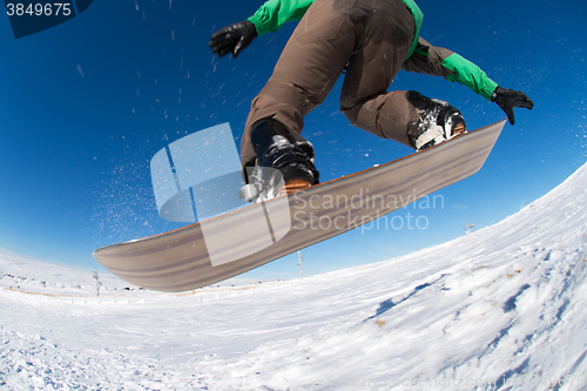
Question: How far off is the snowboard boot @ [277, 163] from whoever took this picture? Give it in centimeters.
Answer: 88.4 cm

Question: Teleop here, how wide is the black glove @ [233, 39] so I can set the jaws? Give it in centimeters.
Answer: 12.4 cm

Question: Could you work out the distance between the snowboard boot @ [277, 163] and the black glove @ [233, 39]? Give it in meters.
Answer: 0.664 m

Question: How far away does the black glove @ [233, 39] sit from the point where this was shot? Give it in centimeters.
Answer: 117.9 cm

